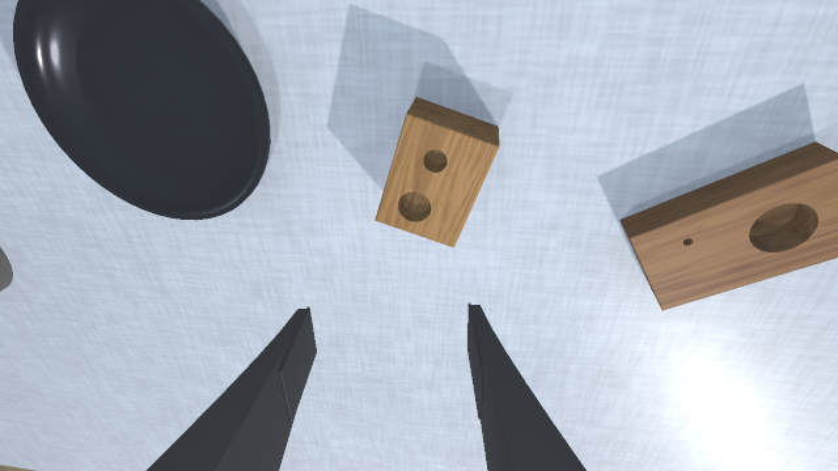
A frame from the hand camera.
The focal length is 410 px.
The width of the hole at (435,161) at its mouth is 1.2 centimeters.
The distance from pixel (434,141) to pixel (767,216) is 18.2 centimeters.
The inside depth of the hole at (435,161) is 1.0 centimeters.
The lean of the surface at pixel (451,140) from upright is 90°.
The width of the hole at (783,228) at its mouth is 2.9 centimeters.
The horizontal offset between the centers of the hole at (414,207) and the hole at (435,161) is 2.8 centimeters.
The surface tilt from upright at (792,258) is 90°.
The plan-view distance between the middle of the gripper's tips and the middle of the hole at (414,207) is 2.4 centimeters.
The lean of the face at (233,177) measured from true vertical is 66°.
